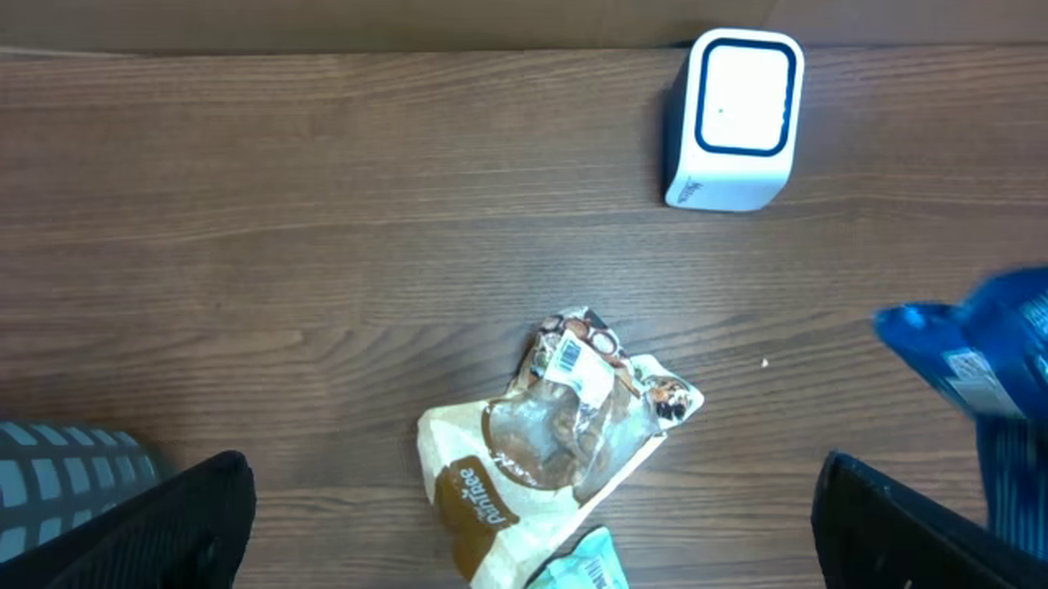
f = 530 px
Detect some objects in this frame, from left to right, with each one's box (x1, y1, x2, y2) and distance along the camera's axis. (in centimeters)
1. white brown plastic bag: [418, 308, 704, 589], 37.4 cm
2. white cube device: [663, 28, 804, 211], 40.3 cm

